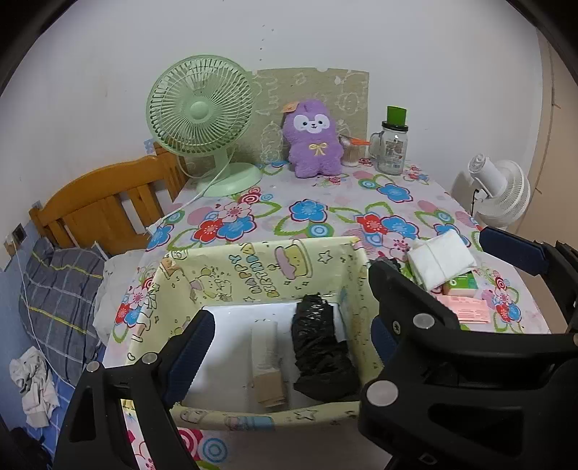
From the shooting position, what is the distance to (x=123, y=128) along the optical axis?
463 mm

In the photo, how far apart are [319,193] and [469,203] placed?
862 millimetres

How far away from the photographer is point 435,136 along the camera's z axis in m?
0.589

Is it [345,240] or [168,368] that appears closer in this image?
[168,368]

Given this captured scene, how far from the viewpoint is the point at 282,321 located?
0.241m

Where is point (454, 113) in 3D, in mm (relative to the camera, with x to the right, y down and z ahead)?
(593, -506, 519)

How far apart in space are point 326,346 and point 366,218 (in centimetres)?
27.5

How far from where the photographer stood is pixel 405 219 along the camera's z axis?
1.270 feet

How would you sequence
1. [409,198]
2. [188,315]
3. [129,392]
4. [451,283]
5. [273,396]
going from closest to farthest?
[129,392], [273,396], [188,315], [451,283], [409,198]

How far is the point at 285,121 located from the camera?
1.667 feet

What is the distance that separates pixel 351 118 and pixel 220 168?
0.408 metres

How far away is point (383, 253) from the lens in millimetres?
327

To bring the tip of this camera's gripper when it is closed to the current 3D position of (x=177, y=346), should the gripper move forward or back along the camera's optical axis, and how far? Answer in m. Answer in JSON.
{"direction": "back", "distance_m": 0.051}

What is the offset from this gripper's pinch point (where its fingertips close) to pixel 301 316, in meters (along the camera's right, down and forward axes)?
(0.010, 0.027, 0.079)

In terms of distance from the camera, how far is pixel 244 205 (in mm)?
455

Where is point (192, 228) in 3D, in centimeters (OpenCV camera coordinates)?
(-19.5, -4.9, 40.8)

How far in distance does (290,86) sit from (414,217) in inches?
18.41

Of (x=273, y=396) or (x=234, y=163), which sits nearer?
(x=273, y=396)

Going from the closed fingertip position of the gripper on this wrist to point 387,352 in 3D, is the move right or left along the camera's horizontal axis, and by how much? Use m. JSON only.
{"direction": "right", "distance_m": 0.038}

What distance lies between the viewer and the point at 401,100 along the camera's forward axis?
0.512 m

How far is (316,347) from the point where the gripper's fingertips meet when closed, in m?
0.085

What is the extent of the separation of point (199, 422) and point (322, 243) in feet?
0.580

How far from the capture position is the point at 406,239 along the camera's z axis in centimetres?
34.7

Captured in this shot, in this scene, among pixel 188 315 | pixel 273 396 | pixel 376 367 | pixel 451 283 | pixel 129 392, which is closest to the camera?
pixel 129 392

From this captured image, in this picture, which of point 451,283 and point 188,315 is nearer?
point 188,315

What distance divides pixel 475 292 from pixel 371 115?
22.56 inches

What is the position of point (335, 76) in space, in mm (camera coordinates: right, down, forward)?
(123, -494, 468)
